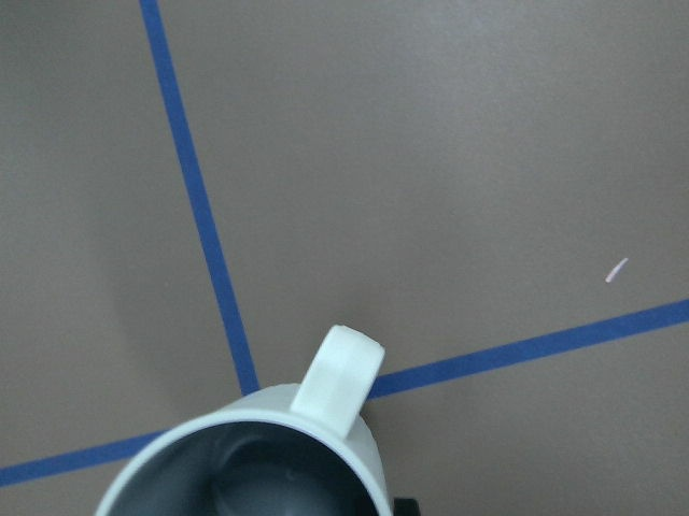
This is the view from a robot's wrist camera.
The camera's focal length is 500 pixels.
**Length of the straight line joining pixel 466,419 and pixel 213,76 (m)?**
Straight line: 0.220 metres.

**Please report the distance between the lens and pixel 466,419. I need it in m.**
0.242 metres from the camera.

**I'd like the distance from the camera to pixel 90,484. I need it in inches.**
I'd say 10.5 inches.

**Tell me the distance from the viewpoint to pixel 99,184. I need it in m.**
0.273 metres, roughly.

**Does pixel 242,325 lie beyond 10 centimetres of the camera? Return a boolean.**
true

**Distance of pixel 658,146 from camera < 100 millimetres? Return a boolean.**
false

